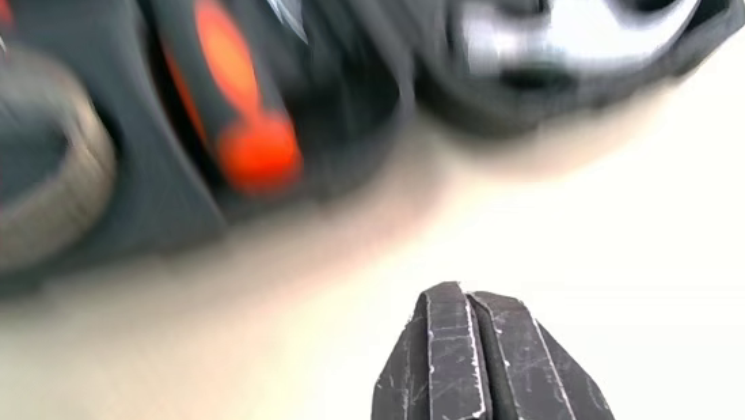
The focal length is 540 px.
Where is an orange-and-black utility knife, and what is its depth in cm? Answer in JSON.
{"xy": [234, 103], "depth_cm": 14.3}
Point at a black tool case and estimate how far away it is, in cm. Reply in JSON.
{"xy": [381, 53], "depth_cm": 16.0}
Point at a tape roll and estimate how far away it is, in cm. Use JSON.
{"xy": [44, 97], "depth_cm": 13.7}
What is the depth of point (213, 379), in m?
0.136
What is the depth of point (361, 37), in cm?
16.4
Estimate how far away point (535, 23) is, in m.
0.185
